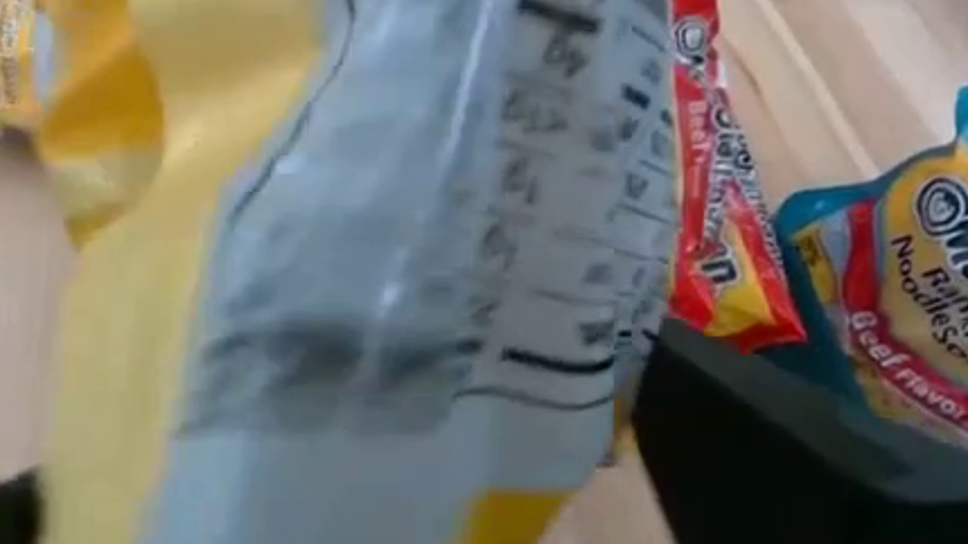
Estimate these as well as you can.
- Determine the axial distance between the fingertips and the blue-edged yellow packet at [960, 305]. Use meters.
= 0.129
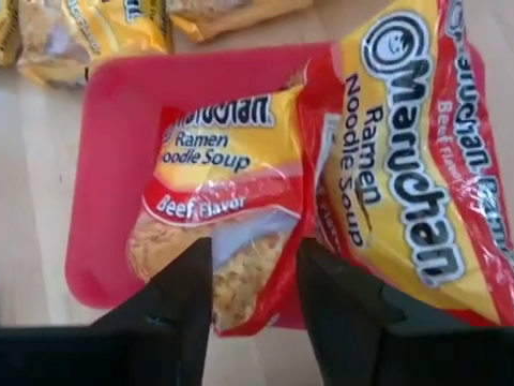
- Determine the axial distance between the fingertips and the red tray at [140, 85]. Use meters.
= 0.105
